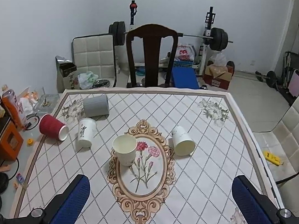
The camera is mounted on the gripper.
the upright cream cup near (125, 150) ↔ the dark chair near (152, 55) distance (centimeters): 106.8
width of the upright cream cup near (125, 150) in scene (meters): 0.067
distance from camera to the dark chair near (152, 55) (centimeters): 133.1
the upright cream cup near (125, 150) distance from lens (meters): 0.490
